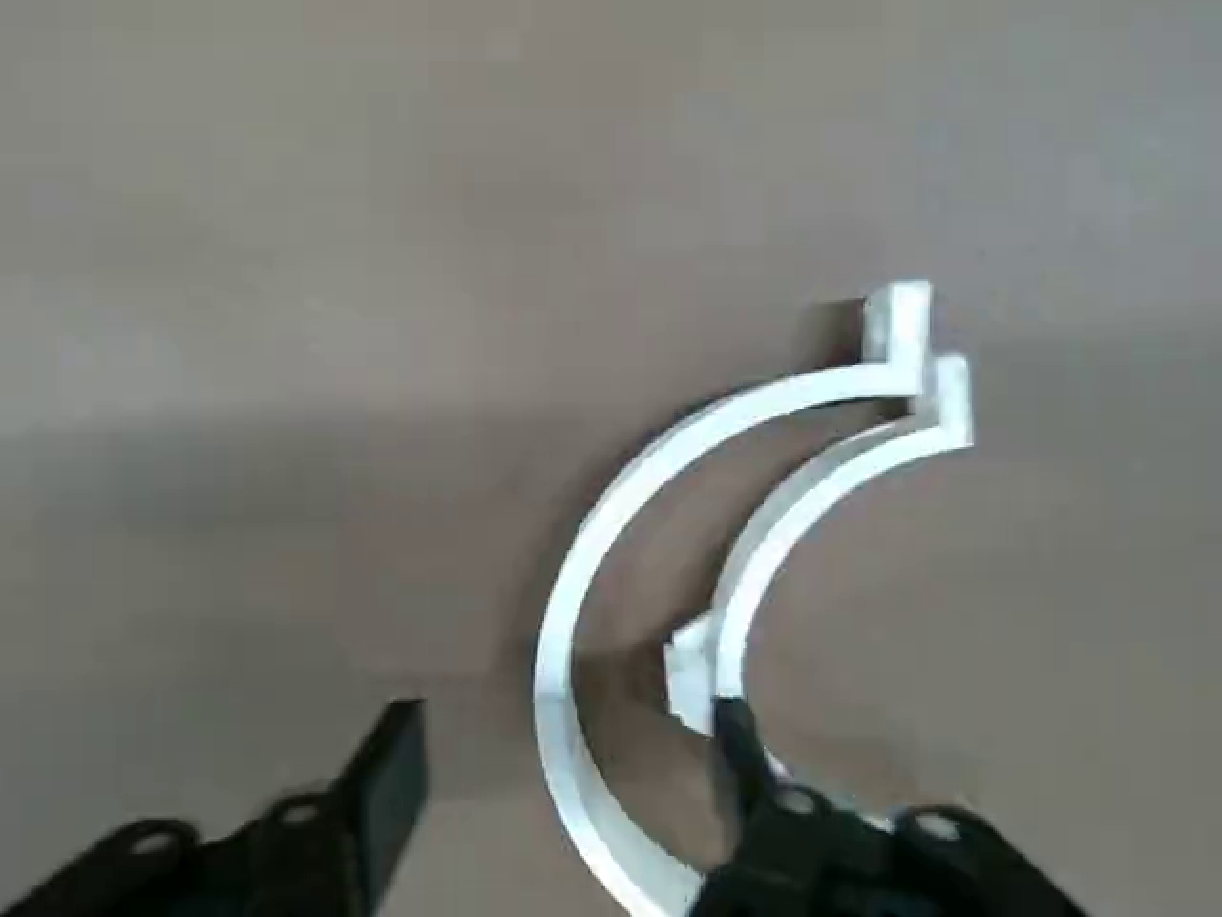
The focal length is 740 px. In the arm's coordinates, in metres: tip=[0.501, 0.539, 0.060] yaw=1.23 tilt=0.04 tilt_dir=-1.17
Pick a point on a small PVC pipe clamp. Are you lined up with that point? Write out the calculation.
Small PVC pipe clamp: at (795, 501)
Going straight down, the gripper lands at: (585, 654)
Offset right in the picture ≈ 0.049 m
Offset up in the picture ≈ 0.043 m
Picture right, in the arm's axes = (cos(yaw), sin(yaw)) = (cos(1.23), sin(1.23)) = (0.334, 0.942)
Picture up, in the arm's axes = (-sin(yaw), cos(yaw)) = (-0.942, 0.334)
Move = offset right × picture right + offset up × picture up = 0.049 × (0.334, 0.942) + 0.043 × (-0.942, 0.334) = (-0.024, 0.061) m
Goal = tip + move = (0.501, 0.539) + (-0.024, 0.061) = (0.477, 0.600) m
Length of the move = √((-0.024)² + 0.061²) = 0.066 m
Lined up (within 0.02 m)? 0.066 ≥ 0.02, so no
